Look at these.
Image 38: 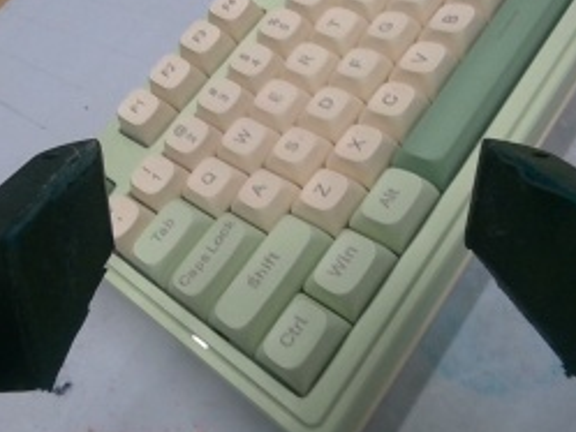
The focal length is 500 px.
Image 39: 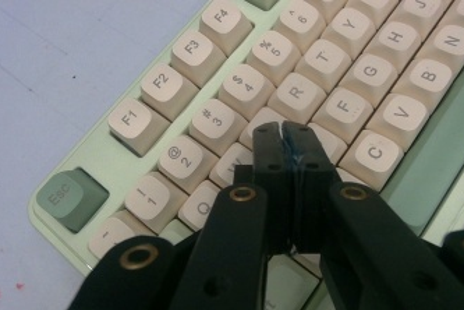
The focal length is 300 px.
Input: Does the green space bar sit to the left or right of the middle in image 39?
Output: right
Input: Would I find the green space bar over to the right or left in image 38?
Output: right
